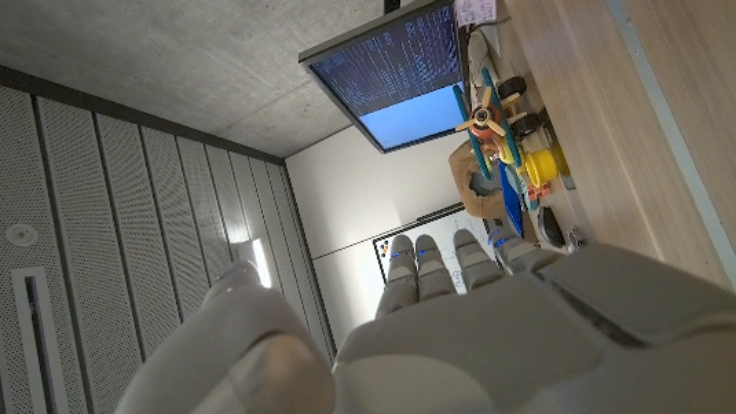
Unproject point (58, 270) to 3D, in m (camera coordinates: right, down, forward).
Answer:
(-1.102, 0.208, 1.081)

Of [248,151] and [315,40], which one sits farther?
[248,151]

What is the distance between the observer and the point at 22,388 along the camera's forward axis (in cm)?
90.1

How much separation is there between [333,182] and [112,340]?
1.731 metres

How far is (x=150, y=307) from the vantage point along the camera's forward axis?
1332 millimetres

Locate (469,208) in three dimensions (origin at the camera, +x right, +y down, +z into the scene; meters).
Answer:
(0.642, 0.010, 1.924)

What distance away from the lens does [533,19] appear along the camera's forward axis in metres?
0.469

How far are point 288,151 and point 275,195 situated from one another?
1.381ft

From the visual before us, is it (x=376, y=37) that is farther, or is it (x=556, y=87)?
(x=376, y=37)

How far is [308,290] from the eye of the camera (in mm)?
2422

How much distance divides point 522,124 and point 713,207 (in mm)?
525

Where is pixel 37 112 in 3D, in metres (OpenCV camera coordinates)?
(-1.278, -0.336, 1.196)

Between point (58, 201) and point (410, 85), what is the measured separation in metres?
1.351

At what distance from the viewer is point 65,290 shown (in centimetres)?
108.0

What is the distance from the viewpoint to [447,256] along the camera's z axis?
203.8 centimetres

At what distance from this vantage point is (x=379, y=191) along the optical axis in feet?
8.081

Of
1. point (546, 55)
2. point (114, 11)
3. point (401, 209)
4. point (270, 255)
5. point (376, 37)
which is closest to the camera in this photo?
point (546, 55)

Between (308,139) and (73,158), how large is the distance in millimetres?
1542

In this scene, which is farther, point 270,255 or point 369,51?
point 270,255

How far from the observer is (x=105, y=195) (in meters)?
1.314

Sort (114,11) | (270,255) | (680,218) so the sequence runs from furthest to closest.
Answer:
(270,255) → (114,11) → (680,218)

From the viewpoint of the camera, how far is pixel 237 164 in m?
2.160

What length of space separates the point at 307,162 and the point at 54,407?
80.19 inches
